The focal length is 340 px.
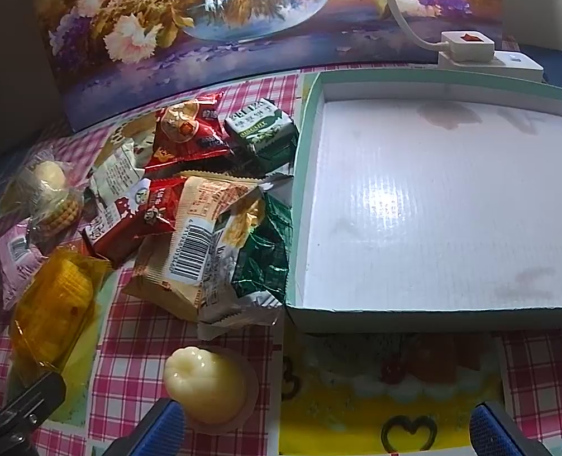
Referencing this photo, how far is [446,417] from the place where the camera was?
0.13m

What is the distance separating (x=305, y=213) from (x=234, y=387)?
117 mm

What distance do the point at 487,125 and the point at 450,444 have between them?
0.25m

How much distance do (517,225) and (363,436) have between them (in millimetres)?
160

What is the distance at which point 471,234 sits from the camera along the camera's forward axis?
0.18 metres

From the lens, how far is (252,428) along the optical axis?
0.485ft

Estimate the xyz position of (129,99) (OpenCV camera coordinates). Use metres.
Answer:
(-0.210, -0.187, 0.422)

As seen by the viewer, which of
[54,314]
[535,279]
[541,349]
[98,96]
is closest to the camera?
[541,349]

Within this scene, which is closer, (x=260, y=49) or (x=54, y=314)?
(x=54, y=314)

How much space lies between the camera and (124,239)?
0.775 feet

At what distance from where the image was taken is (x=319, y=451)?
0.13 m

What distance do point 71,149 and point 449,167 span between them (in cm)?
46.2

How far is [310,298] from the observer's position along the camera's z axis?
0.18 m

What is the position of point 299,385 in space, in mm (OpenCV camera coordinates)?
(8, 78, 157)

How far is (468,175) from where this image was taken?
0.21 meters

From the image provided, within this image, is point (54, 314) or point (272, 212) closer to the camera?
point (272, 212)

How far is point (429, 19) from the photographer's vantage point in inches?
12.20
